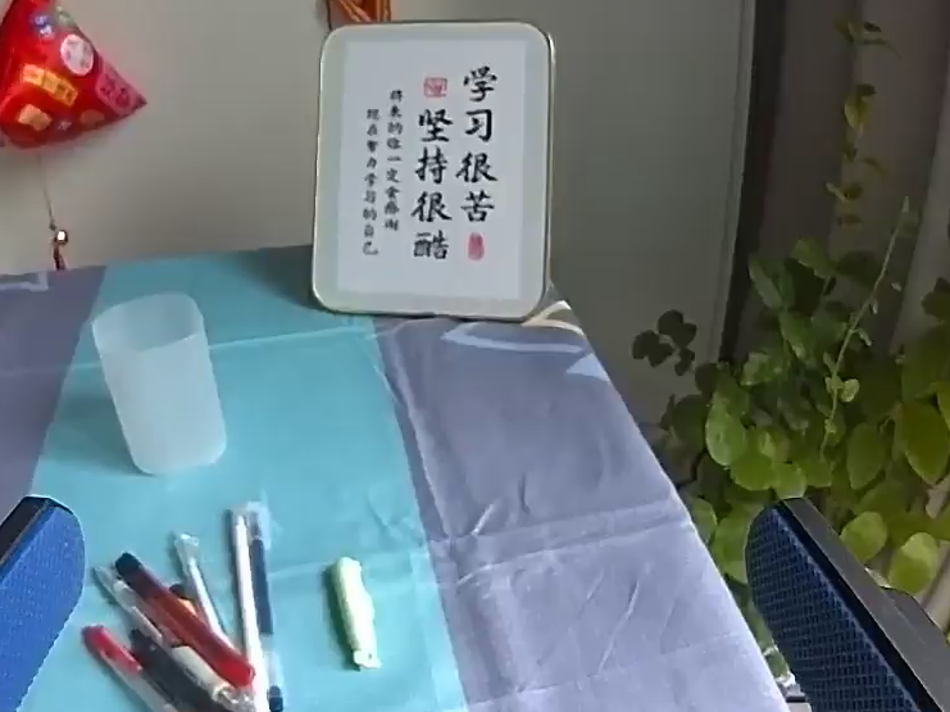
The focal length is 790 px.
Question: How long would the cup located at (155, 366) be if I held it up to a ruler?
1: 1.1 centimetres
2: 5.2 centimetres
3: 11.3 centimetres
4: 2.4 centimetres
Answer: 3

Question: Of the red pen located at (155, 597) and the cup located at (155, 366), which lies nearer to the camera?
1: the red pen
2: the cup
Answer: 1

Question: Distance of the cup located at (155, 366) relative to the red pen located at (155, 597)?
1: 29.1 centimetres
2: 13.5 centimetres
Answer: 2

